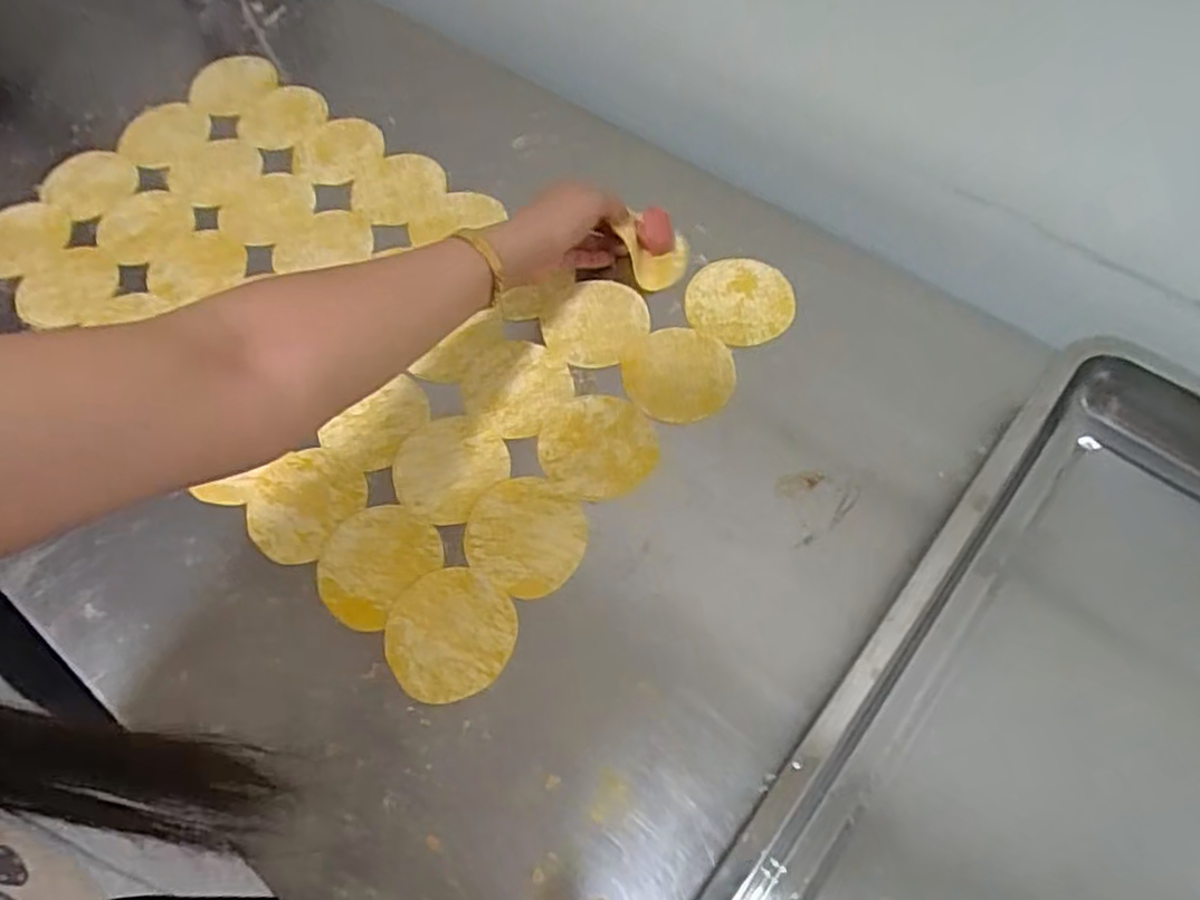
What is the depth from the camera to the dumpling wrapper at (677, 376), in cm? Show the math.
Opposite edges: (620, 374), (736, 374)
Actual size parallel to the image plane ≈ 8.7 cm
Size in the image = 736 - 620 = 116 px
Focal length ≈ 740 px
Distance = focal length × actual size / size in the image = 740 × 8.7 / 116 = 55.5 cm
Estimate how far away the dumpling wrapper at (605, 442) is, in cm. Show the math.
Opposite edges: (536, 448), (659, 448)
Actual size parallel to the image plane ≈ 8.9 cm
Size in the image = 659 - 536 = 123 px
Distance = focal length × actual size / size in the image = 740 × 8.9 / 123 = 53.5 cm
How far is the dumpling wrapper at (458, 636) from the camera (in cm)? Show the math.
Opposite edges: (450, 567), (450, 704)
Actual size parallel to the image plane ≈ 8.9 cm
Size in the image = 704 - 567 = 137 px
Distance = focal length × actual size / size in the image = 740 × 8.9 / 137 = 48.1 cm
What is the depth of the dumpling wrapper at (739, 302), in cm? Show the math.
Opposite edges: (683, 302), (796, 303)
Actual size parallel to the image plane ≈ 8.9 cm
Size in the image = √((796 - 683)² + (303 - 302)²) = 113 px
Distance = focal length × actual size / size in the image = 740 × 8.9 / 113 = 58.3 cm
